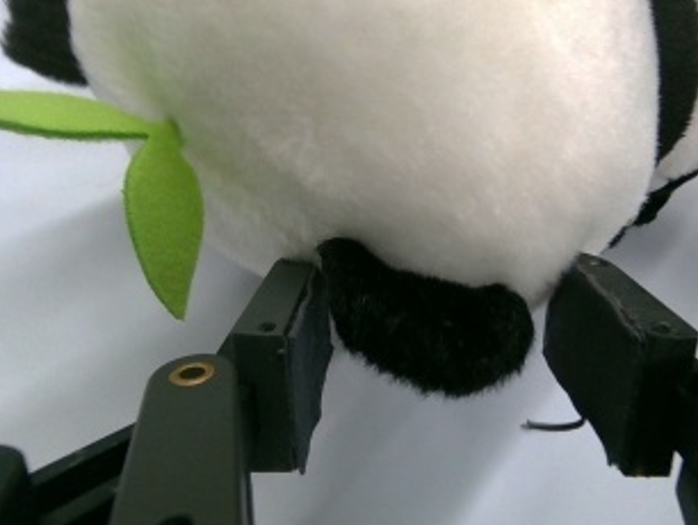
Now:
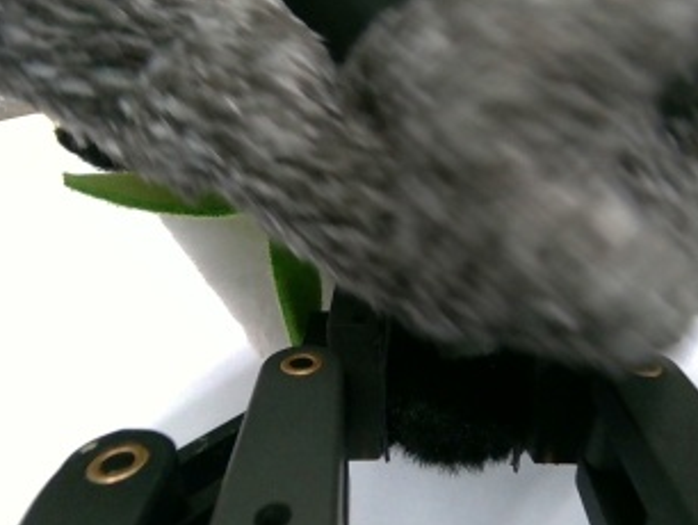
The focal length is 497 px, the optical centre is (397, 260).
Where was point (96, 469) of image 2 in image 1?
on the gripper
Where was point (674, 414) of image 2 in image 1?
on the gripper
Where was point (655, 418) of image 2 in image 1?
on the gripper
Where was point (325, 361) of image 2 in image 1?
on the gripper
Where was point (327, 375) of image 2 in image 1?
on the gripper
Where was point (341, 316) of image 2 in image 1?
on the gripper
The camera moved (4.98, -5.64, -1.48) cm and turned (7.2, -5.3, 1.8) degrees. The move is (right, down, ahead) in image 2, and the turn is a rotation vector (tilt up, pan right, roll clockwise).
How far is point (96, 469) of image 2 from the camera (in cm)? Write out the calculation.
Match in image 1: it moves with the camera, so can't triangulate
Estimated depth ~ 5.6 cm
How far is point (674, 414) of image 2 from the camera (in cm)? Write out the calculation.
Match in image 1: it moves with the camera, so can't triangulate
Estimated depth ~ 6.1 cm
